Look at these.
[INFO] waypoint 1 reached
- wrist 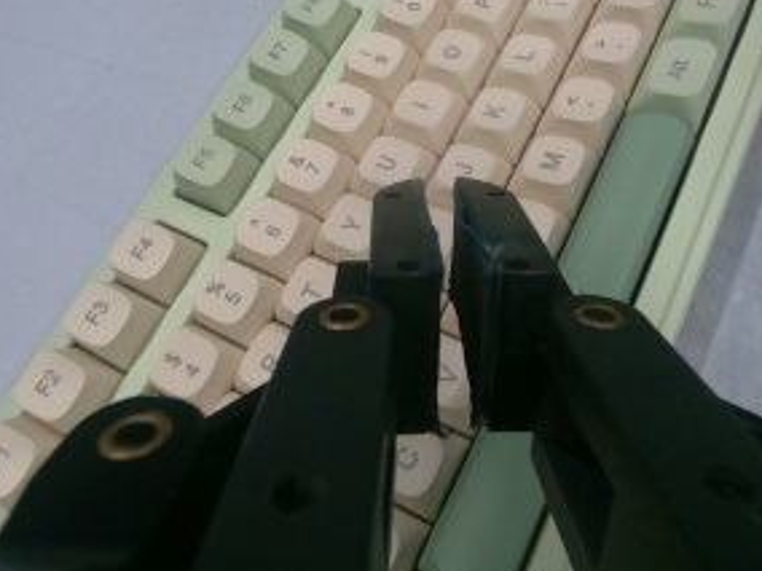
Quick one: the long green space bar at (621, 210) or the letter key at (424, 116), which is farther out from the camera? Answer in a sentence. That would be the letter key.
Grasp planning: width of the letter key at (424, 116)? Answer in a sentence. That'd be about 0.6 inches.
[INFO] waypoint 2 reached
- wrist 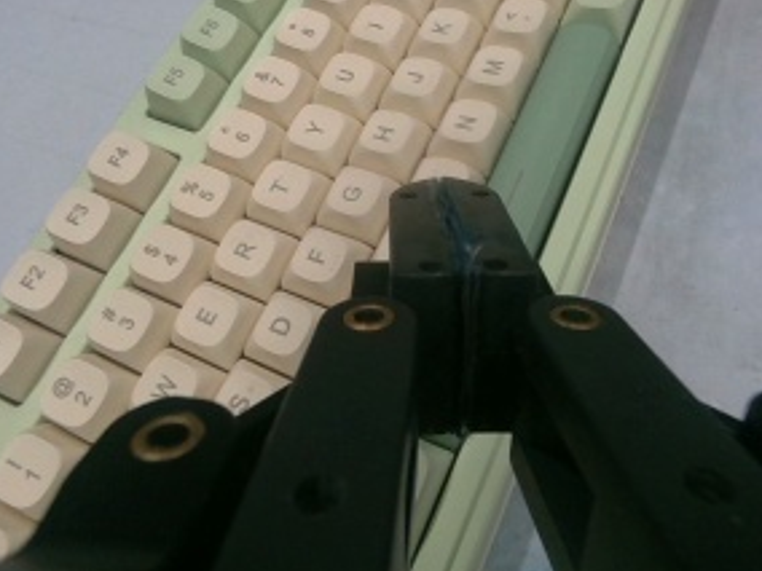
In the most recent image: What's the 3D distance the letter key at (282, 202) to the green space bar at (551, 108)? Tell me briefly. Roughly 2.8 inches in a straight line.
